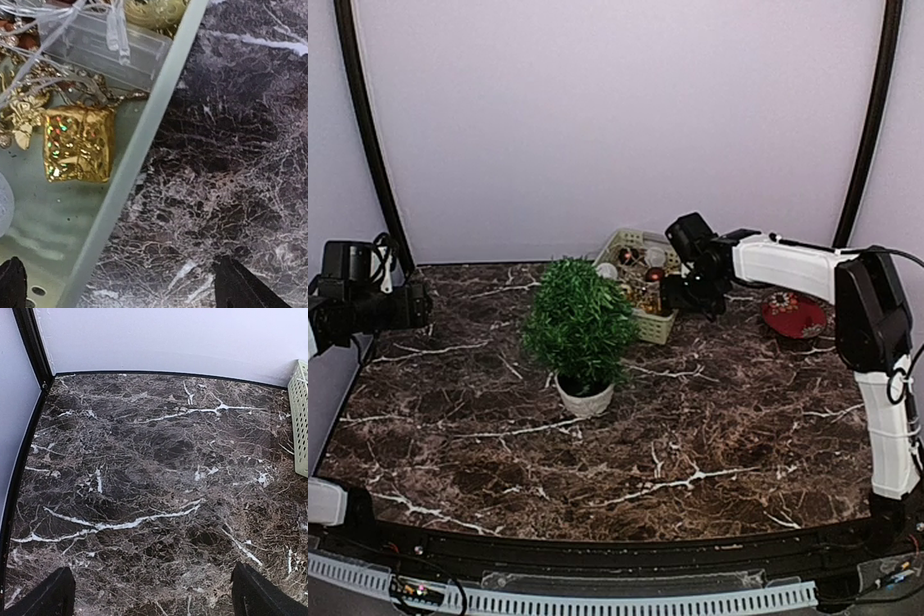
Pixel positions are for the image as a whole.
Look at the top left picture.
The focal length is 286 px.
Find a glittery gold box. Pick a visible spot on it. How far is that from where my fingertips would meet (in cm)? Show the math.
Where the fingertips would meet: at (121, 277), depth ≈ 9.4 cm
Glittery gold box: at (77, 143), depth ≈ 13.4 cm
Ahead = object depth − fingertip depth = 13.4 − 9.4 = 4.0 cm
Right of the fingertips ≈ -2.0 cm
Down from the fingertips ≈ -4.7 cm
Total distance = √(ahead² + right² + down²) = √(4.0² + (-2.0)² + (-4.7)²) = 6.5 cm
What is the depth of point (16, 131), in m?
0.164
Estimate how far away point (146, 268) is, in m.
0.159
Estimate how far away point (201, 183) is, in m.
0.161
